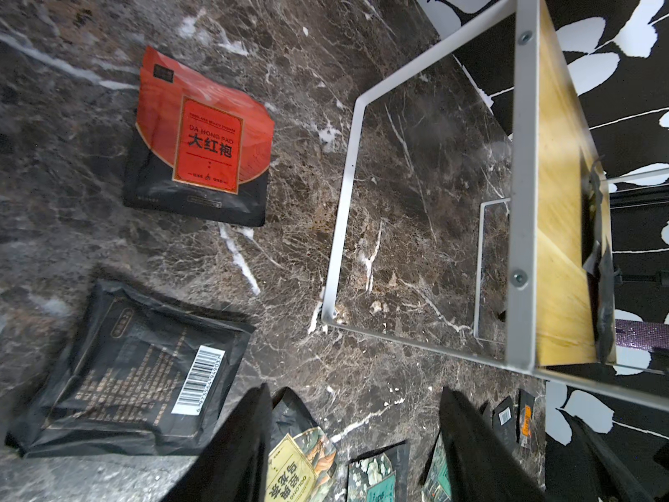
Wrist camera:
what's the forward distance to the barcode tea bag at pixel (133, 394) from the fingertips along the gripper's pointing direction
The barcode tea bag at pixel (133, 394) lies ahead of the gripper tips, along the gripper axis, by 3.7 cm.
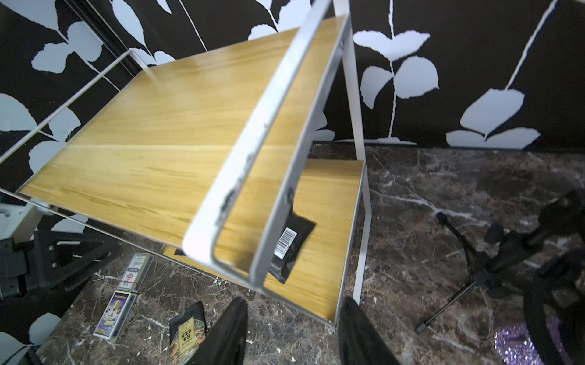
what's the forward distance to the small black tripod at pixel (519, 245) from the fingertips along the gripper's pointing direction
The small black tripod at pixel (519, 245) lies ahead of the gripper tips, along the gripper axis, by 9.0 cm.
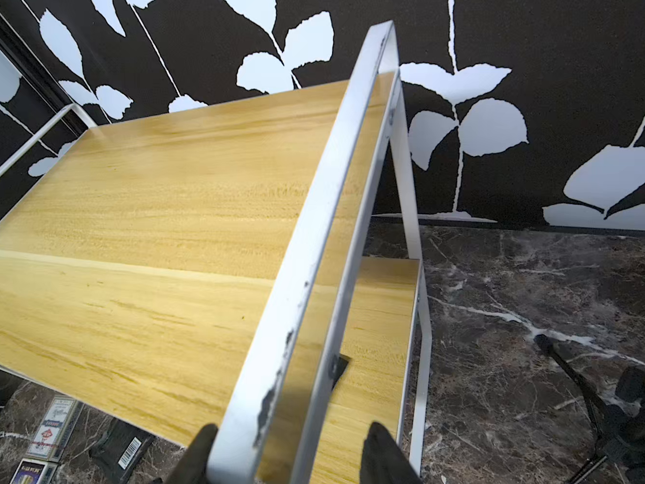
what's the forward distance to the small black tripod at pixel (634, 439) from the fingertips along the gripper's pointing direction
The small black tripod at pixel (634, 439) lies ahead of the gripper tips, along the gripper axis, by 9.9 cm.
